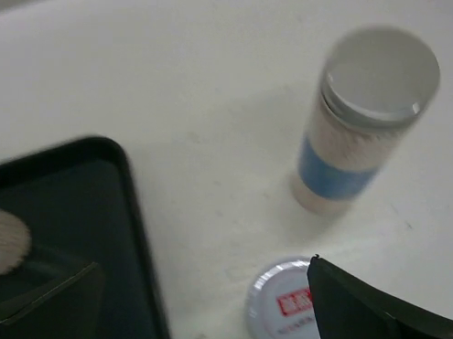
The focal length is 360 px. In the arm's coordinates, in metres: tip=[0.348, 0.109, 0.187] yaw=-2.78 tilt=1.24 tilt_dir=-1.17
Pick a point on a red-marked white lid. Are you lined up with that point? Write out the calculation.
Red-marked white lid: at (281, 319)
Where the gripper would land if lowered straight down: (237, 313)
Offset right in the picture ≈ 0.032 m
Offset up in the picture ≈ -0.014 m
Picture right, in the arm's axes = (cos(yaw), sin(yaw)) = (cos(-2.78), sin(-2.78)) = (-0.935, -0.354)
Picture up, in the arm's axes = (-sin(yaw), cos(yaw)) = (0.354, -0.935)
Move = offset right × picture right + offset up × picture up = 0.032 × (-0.935, -0.354) + (-0.014) × (0.354, -0.935) = (-0.035, 0.002) m
Target = tip + move = (0.348, 0.109) + (-0.035, 0.002) = (0.313, 0.111) m
Distance to move = √((-0.035)² + 0.002²) = 0.035 m
Lined up (within 0.02 m)? 0.035 ≥ 0.02, so no
